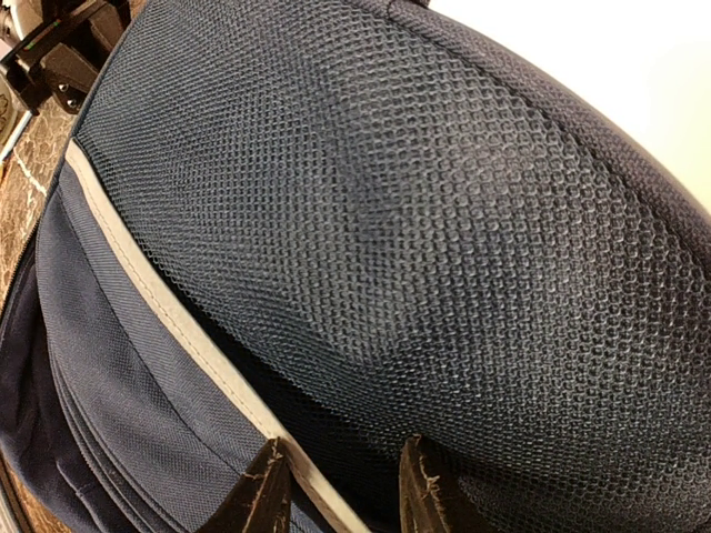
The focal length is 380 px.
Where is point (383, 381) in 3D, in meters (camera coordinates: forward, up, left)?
(0.082, -0.026, -0.009)

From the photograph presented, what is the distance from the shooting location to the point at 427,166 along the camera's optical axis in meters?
0.073

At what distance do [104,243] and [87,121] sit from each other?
0.061 meters

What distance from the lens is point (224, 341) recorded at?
0.332 ft

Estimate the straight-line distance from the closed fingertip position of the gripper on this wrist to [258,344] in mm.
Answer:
39

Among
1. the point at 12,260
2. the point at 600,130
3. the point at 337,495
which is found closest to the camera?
the point at 600,130

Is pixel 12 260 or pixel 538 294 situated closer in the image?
pixel 538 294

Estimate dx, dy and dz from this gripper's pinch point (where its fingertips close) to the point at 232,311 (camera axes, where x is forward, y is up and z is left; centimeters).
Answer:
(0.5, 4.0, 3.1)

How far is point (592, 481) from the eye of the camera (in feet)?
0.212

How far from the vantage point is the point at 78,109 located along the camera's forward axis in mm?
213

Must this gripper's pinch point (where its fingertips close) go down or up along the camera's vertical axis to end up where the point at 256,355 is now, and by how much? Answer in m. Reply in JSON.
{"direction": "up", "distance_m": 0.028}

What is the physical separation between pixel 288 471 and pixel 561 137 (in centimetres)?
9.8

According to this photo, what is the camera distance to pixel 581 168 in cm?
6.1

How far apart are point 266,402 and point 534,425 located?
68 mm

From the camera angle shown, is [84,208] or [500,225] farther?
[84,208]

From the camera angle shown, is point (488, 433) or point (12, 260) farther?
point (12, 260)

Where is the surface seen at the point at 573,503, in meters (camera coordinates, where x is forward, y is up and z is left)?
(0.067, -0.056, -0.054)

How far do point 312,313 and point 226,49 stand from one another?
79 millimetres

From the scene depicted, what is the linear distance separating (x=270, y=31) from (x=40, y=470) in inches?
8.18

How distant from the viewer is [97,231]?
122mm

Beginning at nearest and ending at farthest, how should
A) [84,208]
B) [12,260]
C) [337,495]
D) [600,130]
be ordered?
1. [600,130]
2. [337,495]
3. [84,208]
4. [12,260]

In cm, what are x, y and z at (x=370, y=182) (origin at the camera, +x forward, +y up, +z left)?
(7.9, 1.8, -0.5)

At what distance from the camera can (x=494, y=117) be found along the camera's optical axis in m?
0.067

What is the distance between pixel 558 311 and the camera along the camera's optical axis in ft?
0.216

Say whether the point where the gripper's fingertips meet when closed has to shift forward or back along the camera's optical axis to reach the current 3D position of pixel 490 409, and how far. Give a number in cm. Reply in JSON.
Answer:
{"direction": "back", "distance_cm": 2.0}

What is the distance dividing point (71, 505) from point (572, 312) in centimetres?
21.5

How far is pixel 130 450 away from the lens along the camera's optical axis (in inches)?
4.64
